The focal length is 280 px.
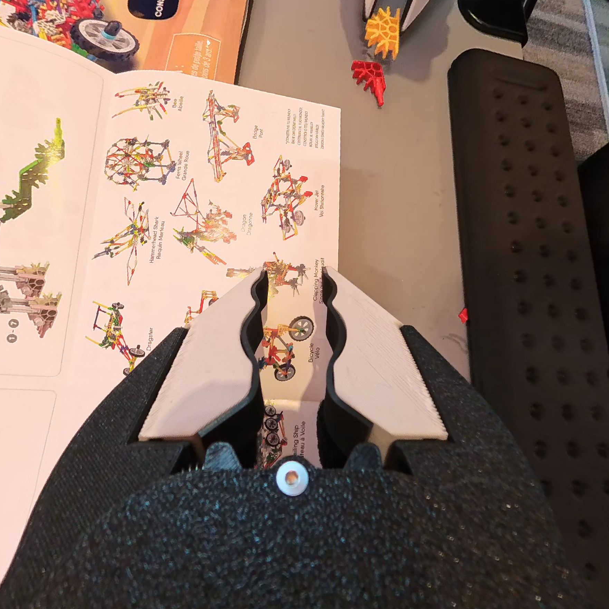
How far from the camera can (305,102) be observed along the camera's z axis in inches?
7.02

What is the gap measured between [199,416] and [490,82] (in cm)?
31.1

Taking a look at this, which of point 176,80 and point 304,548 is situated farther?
point 176,80

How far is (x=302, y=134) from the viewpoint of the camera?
0.174 m

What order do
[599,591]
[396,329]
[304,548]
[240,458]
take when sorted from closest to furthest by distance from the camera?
[304,548] < [396,329] < [240,458] < [599,591]

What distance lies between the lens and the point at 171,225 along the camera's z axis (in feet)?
0.505

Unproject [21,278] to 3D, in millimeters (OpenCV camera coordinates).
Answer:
(-150, -14, 143)

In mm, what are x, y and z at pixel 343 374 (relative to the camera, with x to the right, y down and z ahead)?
(11, 19, 78)

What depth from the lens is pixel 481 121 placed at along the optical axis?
0.216 metres

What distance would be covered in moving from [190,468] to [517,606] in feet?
0.191

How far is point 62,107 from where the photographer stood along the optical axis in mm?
152

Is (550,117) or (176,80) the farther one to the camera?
(550,117)

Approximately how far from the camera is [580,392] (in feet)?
0.606

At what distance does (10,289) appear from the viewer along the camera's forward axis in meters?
0.142

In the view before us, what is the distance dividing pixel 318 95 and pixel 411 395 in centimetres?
23.2

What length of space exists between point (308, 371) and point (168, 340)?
81mm

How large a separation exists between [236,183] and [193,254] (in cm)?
5.0

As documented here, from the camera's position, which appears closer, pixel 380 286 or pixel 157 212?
pixel 157 212

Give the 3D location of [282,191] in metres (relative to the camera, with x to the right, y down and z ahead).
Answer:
(-0.013, -0.068, 0.165)

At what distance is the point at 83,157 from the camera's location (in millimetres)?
156

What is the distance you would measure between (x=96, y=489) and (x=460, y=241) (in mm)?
240

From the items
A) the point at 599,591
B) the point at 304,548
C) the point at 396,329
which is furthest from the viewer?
the point at 599,591

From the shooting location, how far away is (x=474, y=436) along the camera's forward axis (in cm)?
6.3
